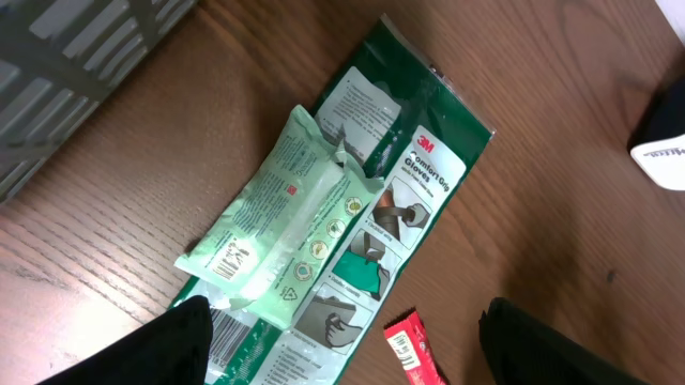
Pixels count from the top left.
- the surface at 553,333 further than 100 millimetres from cam
Return a boolean.
- false
- Along the viewing direction, how far away is the surface at 553,244 (millimetres)?
- 348 millimetres
- what is distance of the surface at 135,222 to the camera
Give it in millimetres.
- 222 millimetres
